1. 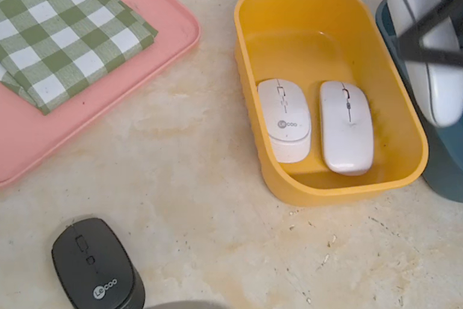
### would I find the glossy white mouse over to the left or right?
Right.

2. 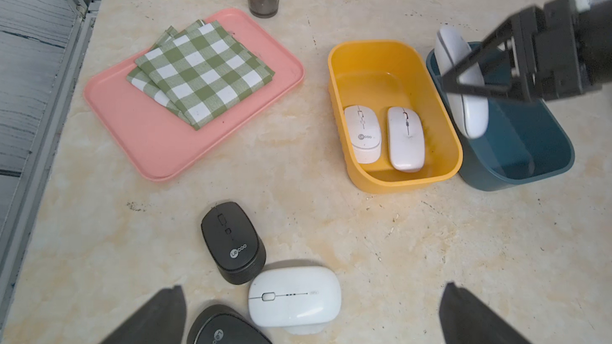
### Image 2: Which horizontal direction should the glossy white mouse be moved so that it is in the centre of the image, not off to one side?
Left.

